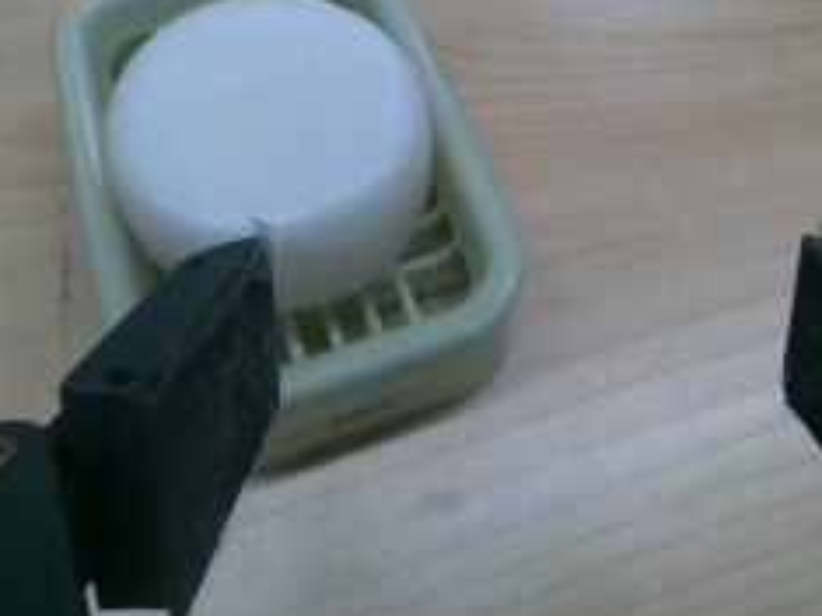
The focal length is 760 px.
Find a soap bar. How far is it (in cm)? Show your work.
Position in the image: (267, 120)
Endpoints: (113, 92), (426, 193)
Apparent size = √((426 − 113)² + (193 − 92)²) = 329 px
True size ≈ 6.6 cm
Distance = focal length × true size ÷ apparent size = 760 × 6.6 ÷ 329 = 15.2 cm
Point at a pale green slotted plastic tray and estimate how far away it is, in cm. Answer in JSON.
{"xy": [386, 355], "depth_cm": 14.6}
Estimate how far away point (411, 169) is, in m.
0.151
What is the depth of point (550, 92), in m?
0.222
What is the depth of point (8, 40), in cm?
22.0
